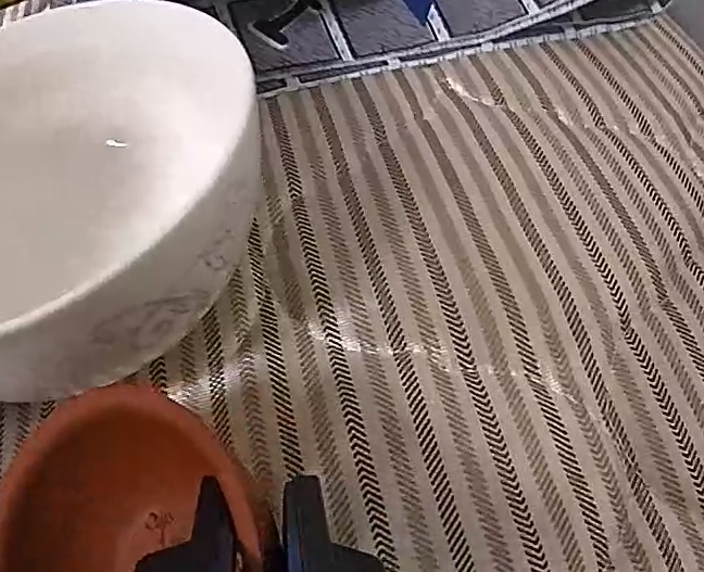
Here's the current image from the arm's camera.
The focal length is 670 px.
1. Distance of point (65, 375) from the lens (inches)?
Depth: 5.1 inches.
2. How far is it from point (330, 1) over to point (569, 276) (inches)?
Roughly 5.7 inches in a straight line.
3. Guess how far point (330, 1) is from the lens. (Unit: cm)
It's 24.9 centimetres away.
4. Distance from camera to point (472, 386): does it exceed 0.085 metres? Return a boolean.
true
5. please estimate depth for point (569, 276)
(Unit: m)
Roughly 0.184 metres from the viewpoint.
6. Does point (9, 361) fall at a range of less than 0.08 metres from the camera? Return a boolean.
false
